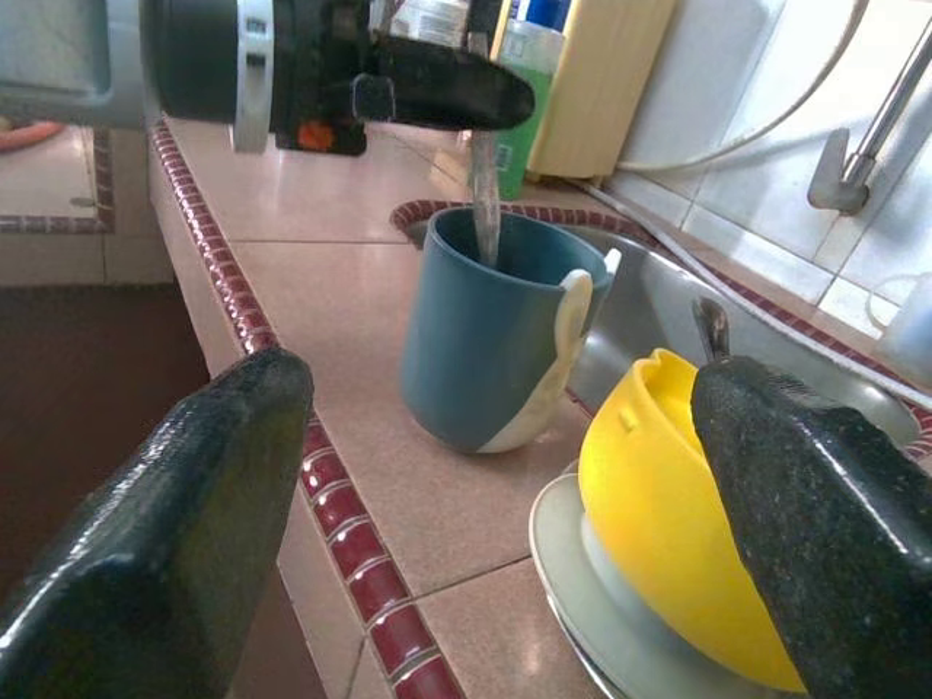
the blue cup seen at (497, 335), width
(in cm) Approximately 7.4 centimeters.
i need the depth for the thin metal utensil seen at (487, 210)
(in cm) Its depth is about 26.7 centimeters.
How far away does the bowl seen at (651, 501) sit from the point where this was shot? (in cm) Roughly 15.7 centimeters from the viewpoint.
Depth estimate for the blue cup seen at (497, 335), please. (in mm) 233 millimeters, roughly.
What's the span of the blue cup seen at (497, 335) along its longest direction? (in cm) Maybe 11.6 centimeters.
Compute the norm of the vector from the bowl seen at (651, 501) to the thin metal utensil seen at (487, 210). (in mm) I get 156 millimeters.
